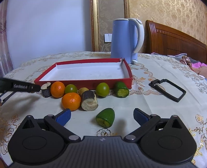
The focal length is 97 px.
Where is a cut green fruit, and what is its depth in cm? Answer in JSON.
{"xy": [106, 117], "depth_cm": 15.6}
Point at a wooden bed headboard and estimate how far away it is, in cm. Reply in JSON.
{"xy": [174, 41], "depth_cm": 92.0}
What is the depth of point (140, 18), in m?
0.859
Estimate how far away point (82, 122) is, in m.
0.176
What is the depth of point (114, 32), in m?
0.427
